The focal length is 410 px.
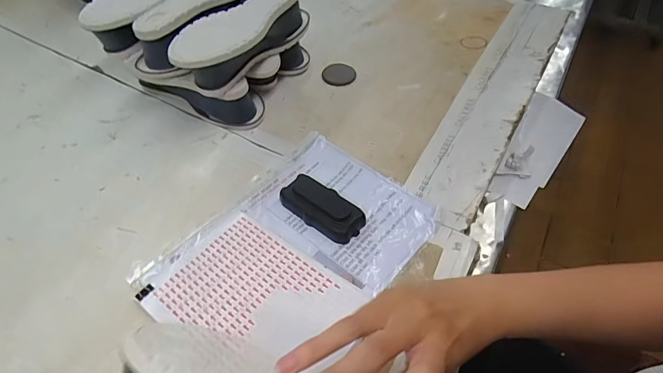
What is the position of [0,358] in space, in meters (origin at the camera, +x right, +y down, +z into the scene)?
(-0.321, 0.167, 0.393)

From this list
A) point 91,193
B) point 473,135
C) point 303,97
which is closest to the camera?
point 91,193

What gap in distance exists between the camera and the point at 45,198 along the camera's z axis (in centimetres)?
52.3

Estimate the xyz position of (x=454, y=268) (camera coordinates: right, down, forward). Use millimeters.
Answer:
(138, 92, 455)

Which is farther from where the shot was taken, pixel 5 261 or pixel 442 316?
pixel 5 261

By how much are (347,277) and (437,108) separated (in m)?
0.333

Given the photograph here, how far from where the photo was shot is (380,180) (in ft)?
1.741

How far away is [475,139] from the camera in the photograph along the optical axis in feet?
1.908

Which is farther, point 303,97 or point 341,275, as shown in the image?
point 303,97

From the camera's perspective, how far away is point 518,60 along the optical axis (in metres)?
0.713

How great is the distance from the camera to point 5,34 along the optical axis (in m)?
0.781

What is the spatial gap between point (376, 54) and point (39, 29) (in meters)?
0.658

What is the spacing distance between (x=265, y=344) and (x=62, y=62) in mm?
647

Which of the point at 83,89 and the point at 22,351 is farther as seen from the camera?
the point at 83,89

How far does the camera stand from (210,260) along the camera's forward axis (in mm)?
455

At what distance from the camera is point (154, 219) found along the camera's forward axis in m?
0.503

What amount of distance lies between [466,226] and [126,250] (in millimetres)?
404

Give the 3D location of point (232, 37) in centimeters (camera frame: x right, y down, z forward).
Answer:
(-13.7, -20.6, 56.0)

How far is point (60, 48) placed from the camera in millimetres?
752

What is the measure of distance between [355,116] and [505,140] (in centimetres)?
22.1

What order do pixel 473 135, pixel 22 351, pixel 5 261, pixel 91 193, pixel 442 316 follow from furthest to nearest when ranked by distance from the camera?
pixel 473 135 → pixel 91 193 → pixel 5 261 → pixel 22 351 → pixel 442 316

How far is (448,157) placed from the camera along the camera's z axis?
1.842 ft

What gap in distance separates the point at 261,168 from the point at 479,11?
0.556 m
